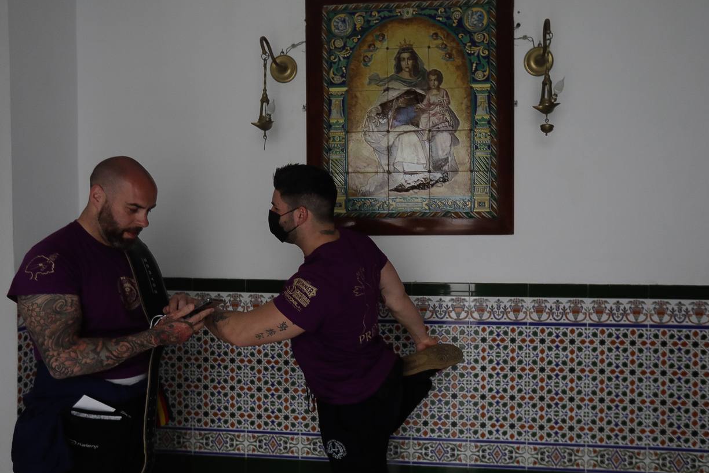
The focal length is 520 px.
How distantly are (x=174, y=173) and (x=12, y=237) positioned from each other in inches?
31.9

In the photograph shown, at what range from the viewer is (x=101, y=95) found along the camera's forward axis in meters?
2.85

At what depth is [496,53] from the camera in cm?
256

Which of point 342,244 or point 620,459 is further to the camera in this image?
point 620,459

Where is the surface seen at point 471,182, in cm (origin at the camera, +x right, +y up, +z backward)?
(58, 27, -260)

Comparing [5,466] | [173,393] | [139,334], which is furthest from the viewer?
[173,393]

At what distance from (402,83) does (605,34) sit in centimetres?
101

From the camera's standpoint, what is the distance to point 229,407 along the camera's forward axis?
2780 millimetres

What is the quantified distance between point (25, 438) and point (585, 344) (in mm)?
2385

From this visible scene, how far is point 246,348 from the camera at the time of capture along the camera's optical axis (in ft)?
9.01

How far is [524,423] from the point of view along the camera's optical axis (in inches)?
102

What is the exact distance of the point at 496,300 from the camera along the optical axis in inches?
102

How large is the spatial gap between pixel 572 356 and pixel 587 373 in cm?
11

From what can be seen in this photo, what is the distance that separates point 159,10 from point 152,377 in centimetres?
195

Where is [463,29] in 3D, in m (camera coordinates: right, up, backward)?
(0.54, 1.03, -2.59)

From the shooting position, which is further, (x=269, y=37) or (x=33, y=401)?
(x=269, y=37)

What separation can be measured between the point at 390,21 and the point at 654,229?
1.65 m

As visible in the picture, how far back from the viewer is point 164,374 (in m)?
2.85

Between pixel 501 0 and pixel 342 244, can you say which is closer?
pixel 342 244

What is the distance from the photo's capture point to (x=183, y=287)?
2807 millimetres

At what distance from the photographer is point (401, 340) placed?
8.72 feet

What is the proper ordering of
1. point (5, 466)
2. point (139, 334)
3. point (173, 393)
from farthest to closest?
1. point (173, 393)
2. point (5, 466)
3. point (139, 334)

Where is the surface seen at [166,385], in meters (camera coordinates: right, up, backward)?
(-1.02, -0.81, -2.85)
